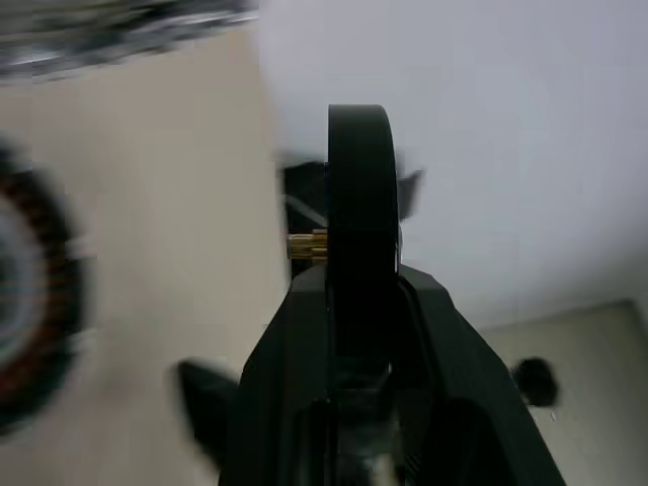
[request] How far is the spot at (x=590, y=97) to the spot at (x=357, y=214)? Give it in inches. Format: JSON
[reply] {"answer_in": 39.7}
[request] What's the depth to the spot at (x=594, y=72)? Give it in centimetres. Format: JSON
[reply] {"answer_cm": 82.8}
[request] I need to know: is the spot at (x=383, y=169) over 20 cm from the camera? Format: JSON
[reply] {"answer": false}
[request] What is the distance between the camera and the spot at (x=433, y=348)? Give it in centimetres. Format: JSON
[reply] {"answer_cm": 6.2}
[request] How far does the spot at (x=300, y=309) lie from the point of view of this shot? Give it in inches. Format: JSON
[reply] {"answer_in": 2.8}
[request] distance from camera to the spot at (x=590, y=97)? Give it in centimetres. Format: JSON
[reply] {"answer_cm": 85.1}
